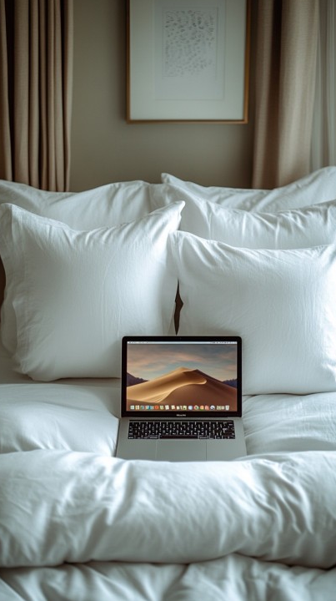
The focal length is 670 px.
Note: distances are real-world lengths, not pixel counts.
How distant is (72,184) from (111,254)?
77cm

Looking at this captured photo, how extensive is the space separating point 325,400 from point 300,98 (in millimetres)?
1191

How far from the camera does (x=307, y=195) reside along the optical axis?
7.73 feet

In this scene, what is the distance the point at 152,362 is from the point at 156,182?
1.00 metres

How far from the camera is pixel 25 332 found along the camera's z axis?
79.3 inches

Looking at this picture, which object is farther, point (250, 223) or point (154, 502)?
point (250, 223)

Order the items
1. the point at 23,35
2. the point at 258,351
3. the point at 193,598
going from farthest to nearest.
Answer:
the point at 23,35
the point at 258,351
the point at 193,598

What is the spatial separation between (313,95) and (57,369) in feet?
4.60

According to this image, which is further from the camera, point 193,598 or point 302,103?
point 302,103

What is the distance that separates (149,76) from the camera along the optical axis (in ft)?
8.31

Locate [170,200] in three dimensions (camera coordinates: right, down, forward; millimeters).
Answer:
(9, -339, 2279)

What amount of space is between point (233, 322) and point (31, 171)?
3.42 ft

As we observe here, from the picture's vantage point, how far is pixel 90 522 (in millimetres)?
1221

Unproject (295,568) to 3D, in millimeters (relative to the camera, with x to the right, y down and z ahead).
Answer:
(232, 486, 1203)

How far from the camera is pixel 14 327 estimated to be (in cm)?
216

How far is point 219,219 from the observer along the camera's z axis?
2.16m

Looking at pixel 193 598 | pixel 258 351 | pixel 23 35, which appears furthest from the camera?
pixel 23 35

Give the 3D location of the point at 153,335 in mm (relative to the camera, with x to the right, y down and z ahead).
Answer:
(-41, 104, 1950)

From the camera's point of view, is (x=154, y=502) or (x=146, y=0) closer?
(x=154, y=502)

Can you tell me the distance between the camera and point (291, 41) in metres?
2.40

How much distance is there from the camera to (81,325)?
76.8 inches

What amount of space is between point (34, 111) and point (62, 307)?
0.88m

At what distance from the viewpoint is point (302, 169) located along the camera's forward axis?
8.28 feet
